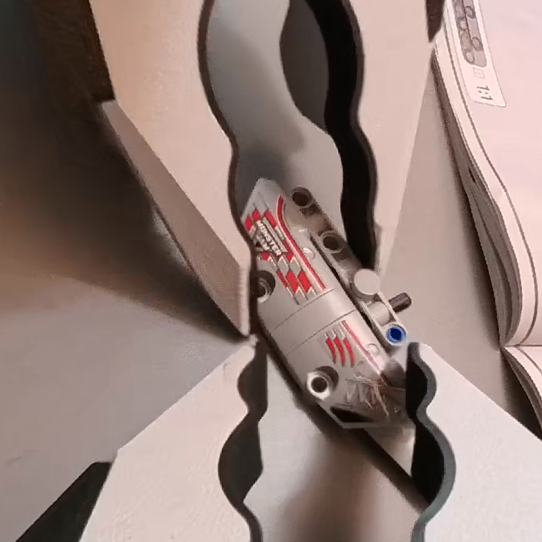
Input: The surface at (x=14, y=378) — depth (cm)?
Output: Approx. 14.2 centimeters.
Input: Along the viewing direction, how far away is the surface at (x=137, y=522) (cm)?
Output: Approx. 7.7 centimeters.
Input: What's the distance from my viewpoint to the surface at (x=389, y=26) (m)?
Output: Approx. 0.140 meters.
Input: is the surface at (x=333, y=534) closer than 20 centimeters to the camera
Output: Yep.
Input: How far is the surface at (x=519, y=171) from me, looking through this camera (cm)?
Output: Approx. 20.4 centimeters.
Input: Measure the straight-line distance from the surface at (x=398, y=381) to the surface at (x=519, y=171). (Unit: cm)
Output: Approx. 10.4 centimeters.
